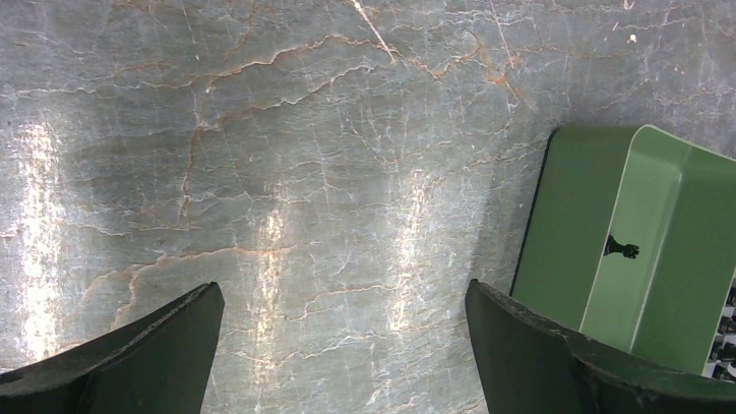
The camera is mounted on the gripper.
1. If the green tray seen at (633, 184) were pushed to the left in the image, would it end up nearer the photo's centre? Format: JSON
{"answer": "yes"}
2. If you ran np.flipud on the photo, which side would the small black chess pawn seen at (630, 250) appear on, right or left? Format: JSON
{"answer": "right"}
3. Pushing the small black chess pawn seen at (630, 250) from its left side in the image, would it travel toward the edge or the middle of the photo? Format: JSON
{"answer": "the edge"}
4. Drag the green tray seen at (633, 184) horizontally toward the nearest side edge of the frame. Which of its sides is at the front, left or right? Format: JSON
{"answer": "right"}
